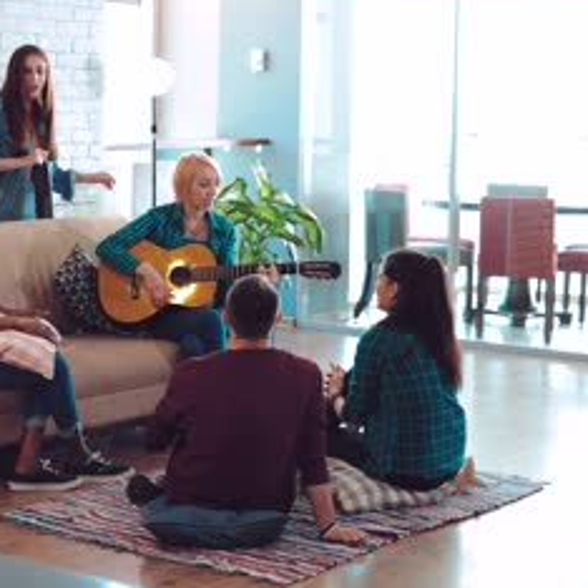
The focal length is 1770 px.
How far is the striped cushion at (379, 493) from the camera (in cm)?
544.5
